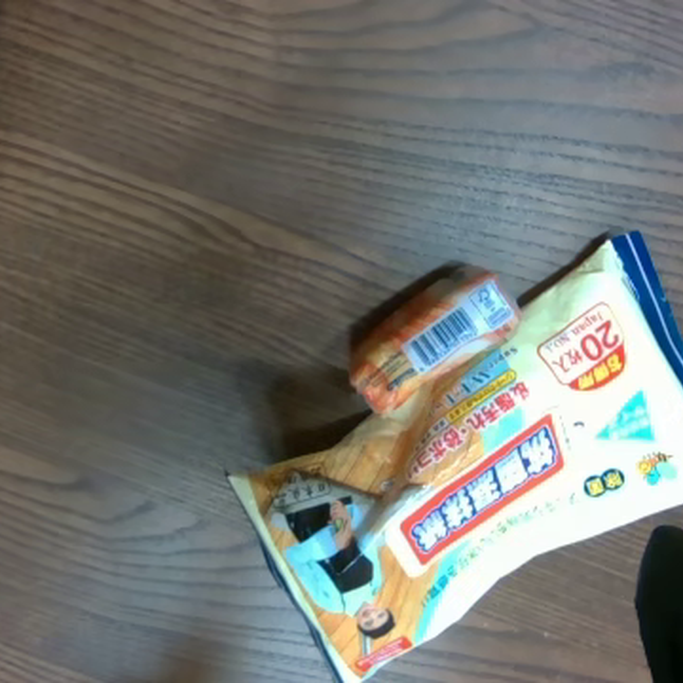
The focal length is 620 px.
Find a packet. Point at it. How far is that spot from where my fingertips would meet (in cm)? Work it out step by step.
Where the fingertips would meet: pixel (298, 561), depth ≈ 9.5 cm
Packet: pixel (556, 435), depth ≈ 28.1 cm
Ahead = object depth − fingertip depth = 28.1 − 9.5 = 18.6 cm
Right of the fingertips ≈ 11.6 cm
Down from the fingertips ≈ 0.8 cm
Total distance = √(ahead² + right² + down²) = √(18.6² + 11.6² + 0.8²) = 21.9 cm
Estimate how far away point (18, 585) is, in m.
0.350
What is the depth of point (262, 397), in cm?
31.8
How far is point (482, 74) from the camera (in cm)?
28.2
